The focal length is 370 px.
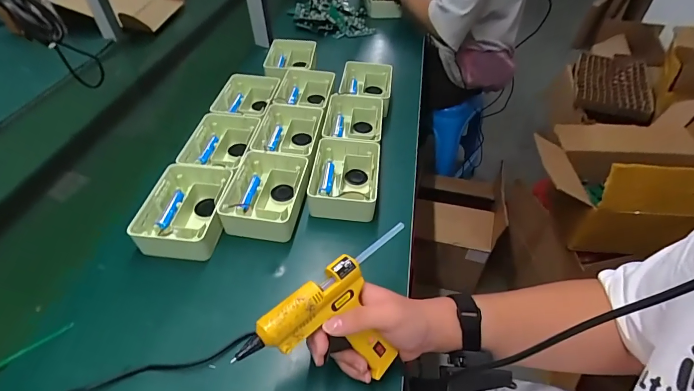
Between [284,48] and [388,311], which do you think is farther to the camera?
[284,48]

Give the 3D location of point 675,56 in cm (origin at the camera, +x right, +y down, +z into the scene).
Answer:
(114.0, -48.2, 126.8)

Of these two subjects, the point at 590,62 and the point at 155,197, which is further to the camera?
the point at 590,62

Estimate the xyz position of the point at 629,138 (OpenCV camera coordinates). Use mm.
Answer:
(879, -179, 1138)

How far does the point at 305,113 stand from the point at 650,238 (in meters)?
0.869

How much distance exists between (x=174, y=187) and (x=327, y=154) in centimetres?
25.4

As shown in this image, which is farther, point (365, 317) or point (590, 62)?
point (590, 62)

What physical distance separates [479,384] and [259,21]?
0.904 m

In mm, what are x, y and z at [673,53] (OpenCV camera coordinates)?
(1139, -496, 1277)

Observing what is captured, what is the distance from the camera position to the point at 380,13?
1145 mm

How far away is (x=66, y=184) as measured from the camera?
646mm

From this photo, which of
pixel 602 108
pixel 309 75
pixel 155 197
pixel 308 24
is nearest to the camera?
pixel 155 197

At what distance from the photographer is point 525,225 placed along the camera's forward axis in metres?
1.136

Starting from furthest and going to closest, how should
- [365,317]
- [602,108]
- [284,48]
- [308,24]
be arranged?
1. [602,108]
2. [308,24]
3. [284,48]
4. [365,317]

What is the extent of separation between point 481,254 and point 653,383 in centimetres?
85.3

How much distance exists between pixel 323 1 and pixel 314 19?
147 millimetres

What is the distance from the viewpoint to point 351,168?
0.641 m

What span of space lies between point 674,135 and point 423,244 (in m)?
0.841

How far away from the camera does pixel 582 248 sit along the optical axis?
0.936 metres

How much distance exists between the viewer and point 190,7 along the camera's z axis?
1.282 m

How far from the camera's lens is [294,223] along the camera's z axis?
0.525m

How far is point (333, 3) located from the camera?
1140mm

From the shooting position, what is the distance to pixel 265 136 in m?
0.671
